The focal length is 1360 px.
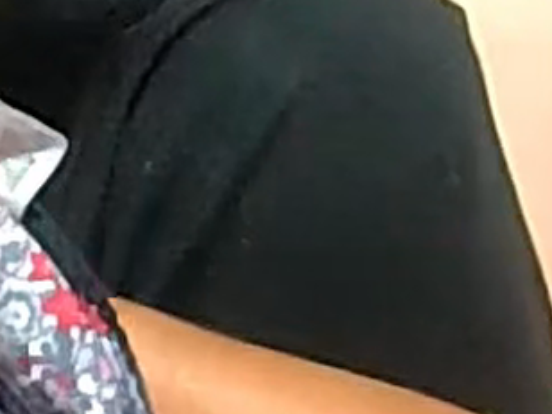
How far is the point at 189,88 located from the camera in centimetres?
46.6

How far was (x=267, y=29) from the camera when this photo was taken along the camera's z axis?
0.456 metres

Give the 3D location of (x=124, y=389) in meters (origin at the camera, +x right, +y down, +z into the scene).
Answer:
(-0.037, 0.045, 0.334)

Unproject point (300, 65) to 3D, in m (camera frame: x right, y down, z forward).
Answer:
(0.008, -0.047, 0.454)

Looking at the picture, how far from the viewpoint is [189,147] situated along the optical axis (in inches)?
18.30

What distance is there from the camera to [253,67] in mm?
456

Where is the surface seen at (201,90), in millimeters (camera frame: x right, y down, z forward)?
(-26, -40, 464)

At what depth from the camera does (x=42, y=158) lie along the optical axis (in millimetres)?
321

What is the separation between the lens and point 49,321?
0.325 meters

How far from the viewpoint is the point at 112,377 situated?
333mm

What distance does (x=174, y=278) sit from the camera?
1.531ft

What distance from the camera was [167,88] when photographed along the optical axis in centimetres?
47.0
